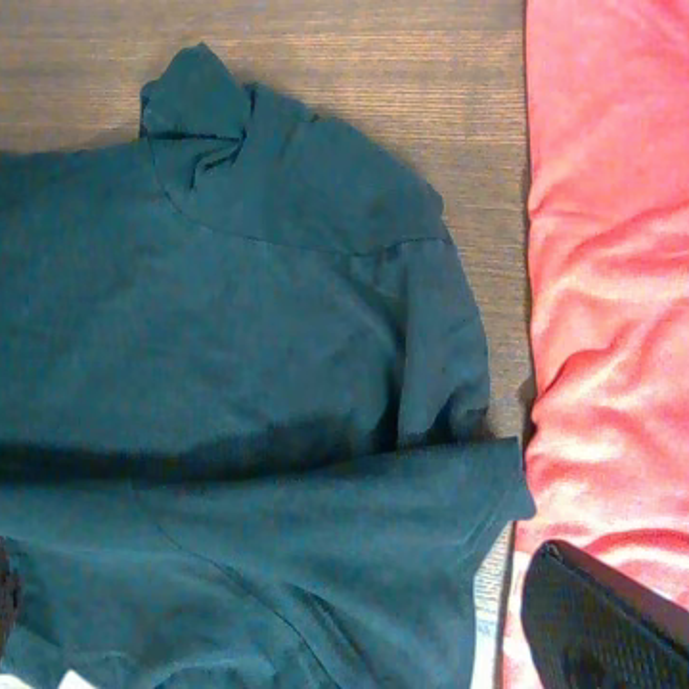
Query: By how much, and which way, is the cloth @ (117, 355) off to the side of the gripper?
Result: Just about 9.2 cm left.
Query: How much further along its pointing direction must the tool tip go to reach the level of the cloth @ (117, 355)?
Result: Around 26.2 cm forward.
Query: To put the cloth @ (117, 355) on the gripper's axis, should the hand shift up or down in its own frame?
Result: The gripper should go down.
